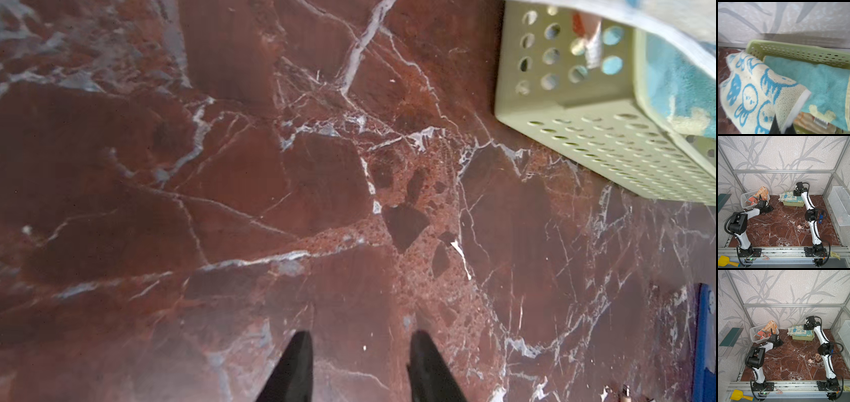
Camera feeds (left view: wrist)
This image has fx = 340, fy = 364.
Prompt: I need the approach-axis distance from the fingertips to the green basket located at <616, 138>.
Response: Approx. 125 millimeters.

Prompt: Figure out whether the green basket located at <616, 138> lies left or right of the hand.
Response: Right!

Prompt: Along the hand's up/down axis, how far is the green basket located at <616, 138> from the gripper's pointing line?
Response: Approximately 5 millimeters up.

